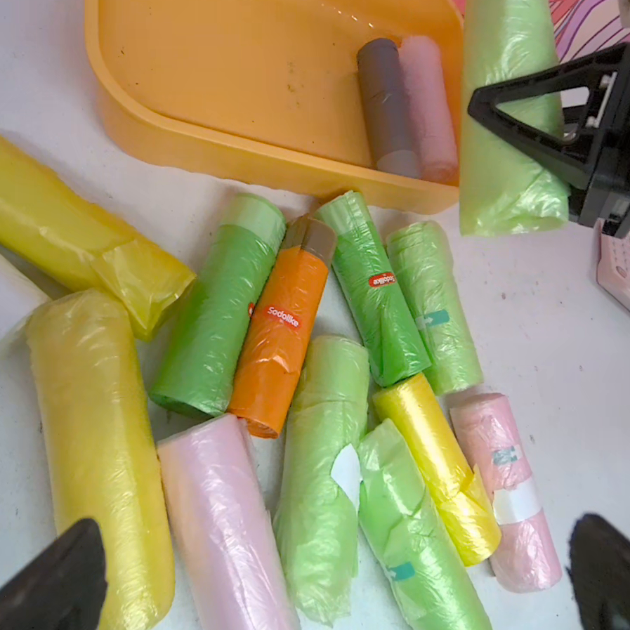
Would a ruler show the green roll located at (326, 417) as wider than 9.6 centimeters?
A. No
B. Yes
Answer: A.
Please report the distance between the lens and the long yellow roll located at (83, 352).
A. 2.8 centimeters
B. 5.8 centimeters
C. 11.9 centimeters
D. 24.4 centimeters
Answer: D.
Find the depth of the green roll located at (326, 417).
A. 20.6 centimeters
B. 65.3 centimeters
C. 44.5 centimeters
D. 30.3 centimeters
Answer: D.
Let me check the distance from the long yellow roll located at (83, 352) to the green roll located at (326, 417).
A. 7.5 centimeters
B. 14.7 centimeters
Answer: B.
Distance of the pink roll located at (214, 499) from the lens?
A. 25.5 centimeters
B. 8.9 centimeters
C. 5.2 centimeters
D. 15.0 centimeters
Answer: A.
